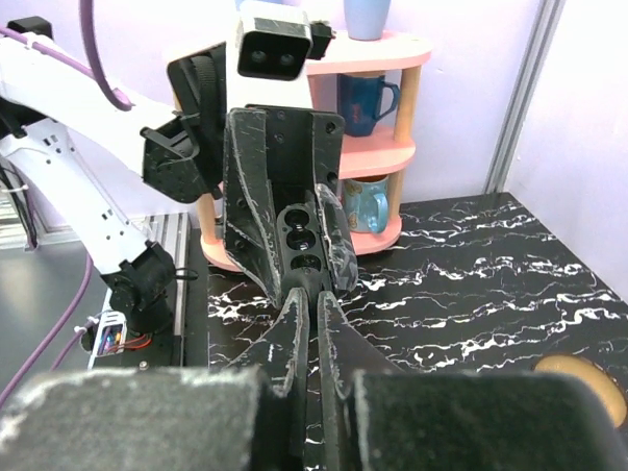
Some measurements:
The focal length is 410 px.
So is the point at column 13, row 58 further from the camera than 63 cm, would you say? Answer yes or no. no
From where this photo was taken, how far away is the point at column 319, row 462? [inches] 19
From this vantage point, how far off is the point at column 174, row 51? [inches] 22
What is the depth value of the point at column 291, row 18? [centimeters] 24
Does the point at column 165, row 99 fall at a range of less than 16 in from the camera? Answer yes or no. no
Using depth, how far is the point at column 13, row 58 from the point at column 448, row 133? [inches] 30
